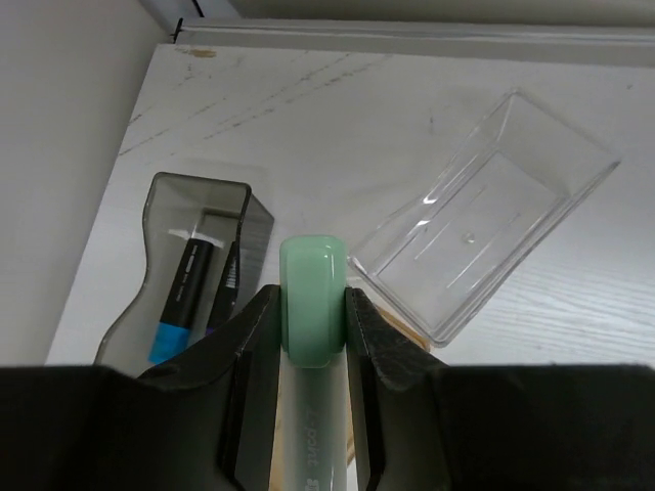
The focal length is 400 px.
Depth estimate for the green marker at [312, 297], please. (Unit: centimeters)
13.5 centimeters.

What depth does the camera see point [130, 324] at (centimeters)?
29.5 centimeters.

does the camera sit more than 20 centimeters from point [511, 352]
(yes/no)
Yes.

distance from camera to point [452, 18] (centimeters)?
37.8 centimeters.

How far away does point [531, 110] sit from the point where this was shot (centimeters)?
31.6 centimeters.

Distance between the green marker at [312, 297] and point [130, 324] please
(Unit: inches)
8.6 inches.

